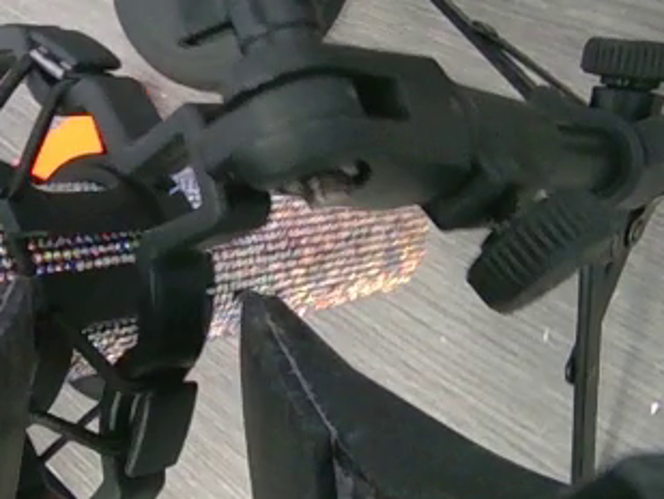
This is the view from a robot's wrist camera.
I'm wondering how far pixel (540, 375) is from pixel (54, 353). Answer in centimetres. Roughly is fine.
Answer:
About 18 cm
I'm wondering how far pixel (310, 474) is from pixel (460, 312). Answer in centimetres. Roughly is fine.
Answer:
About 24 cm
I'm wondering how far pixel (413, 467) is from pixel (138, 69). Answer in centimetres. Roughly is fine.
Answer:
About 32 cm
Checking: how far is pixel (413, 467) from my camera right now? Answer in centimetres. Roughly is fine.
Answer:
About 8 cm
